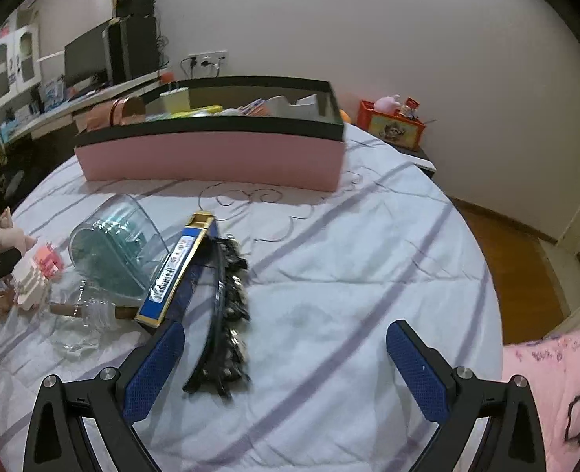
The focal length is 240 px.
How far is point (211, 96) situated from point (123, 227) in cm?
33.4

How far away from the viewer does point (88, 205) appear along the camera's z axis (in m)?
0.169

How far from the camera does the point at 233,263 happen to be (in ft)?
0.419

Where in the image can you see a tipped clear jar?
(111,247)

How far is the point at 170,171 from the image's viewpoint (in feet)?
0.639

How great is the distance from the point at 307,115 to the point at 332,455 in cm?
25.1

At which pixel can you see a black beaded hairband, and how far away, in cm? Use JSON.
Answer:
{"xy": [225, 306], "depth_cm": 10.9}

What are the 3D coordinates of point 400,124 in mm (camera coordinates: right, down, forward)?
(538, -553, 1009)

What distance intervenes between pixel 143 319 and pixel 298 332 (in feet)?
0.246

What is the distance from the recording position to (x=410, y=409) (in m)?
0.081

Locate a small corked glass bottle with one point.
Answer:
[88,314]

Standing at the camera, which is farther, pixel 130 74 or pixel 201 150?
pixel 130 74

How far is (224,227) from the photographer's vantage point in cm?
15.8

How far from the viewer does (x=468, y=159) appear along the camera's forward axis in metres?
1.238

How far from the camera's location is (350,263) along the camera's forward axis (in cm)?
14.2

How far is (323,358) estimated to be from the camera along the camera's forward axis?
0.101 meters

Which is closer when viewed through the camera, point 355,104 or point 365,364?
point 365,364

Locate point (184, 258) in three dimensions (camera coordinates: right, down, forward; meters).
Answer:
(-0.055, 0.011, 0.116)

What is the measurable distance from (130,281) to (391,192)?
20.8 cm

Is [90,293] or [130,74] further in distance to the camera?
[130,74]
